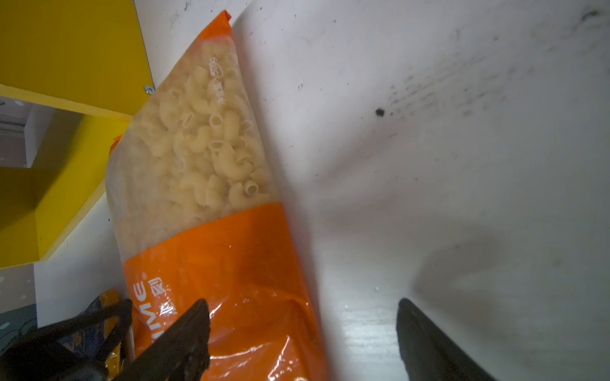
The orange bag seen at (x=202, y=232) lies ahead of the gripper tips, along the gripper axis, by four centimetres.
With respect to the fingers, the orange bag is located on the left.
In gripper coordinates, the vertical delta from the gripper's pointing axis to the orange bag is one centimetre up.
